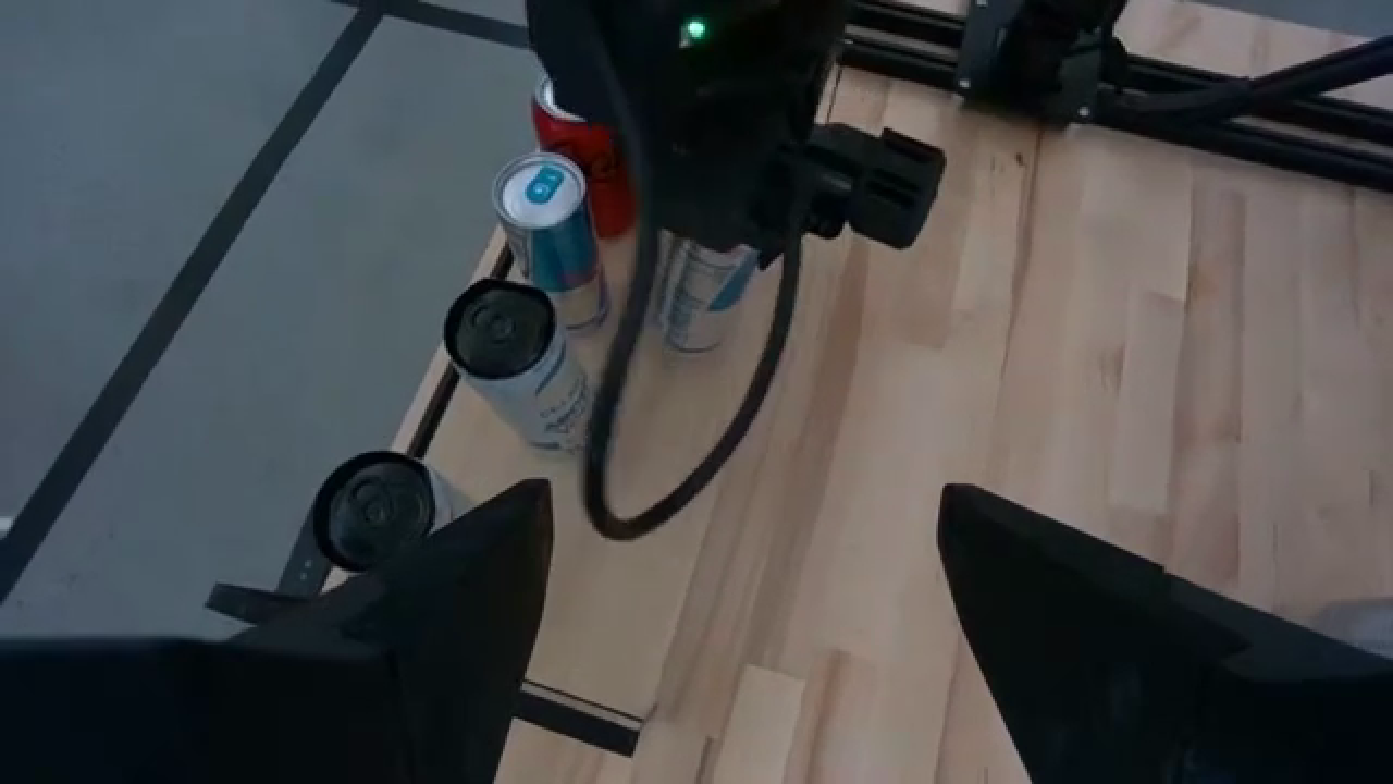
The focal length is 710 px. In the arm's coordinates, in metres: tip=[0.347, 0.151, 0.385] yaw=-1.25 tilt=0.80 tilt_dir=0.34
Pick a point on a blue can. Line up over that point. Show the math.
Blue can: pixel (545, 218)
Going straight down, the gripper lands at: (731, 687)
Error right in the picture: about -0.101 m
Error up in the picture: about 0.229 m
Picture right, in the arm's axes = (cos(yaw), sin(yaw)) = (cos(-1.25), sin(-1.25)) = (0.315, -0.949)
Picture up, in the arm's axes = (-sin(yaw), cos(yaw)) = (0.949, 0.315)
Move = error right * picture right + error up * picture up = -0.101 * (0.315, -0.949) + 0.229 * (0.949, 0.315) = (0.186, 0.168) m
Goal = tip + move = (0.347, 0.151) + (0.186, 0.168) = (0.533, 0.319) m
Distance to move = sqrt(0.186^2 + 0.168^2) = 0.251 m
Lined up before moving (within 0.02 m)? 0.251 >= 0.02, so no
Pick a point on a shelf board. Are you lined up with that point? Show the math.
Shelf board: pixel (680, 401)
Going straight down, the gripper lands at: (731, 687)
Error right in the picture: about -0.032 m
Error up in the picture: about 0.182 m
Picture right, in the arm's axes = (cos(yaw), sin(yaw)) = (cos(-1.25), sin(-1.25)) = (0.315, -0.949)
Picture up, in the arm's axes = (-sin(yaw), cos(yaw)) = (0.949, 0.315)
Move = error right * picture right + error up * picture up = -0.032 * (0.315, -0.949) + 0.182 * (0.949, 0.315) = (0.163, 0.088) m
Goal = tip + move = (0.347, 0.151) + (0.163, 0.088) = (0.510, 0.239) m
Distance to move = sqrt(0.163^2 + 0.088^2) = 0.185 m
Lined up (within 0.02 m)? 0.185 >= 0.02, so no
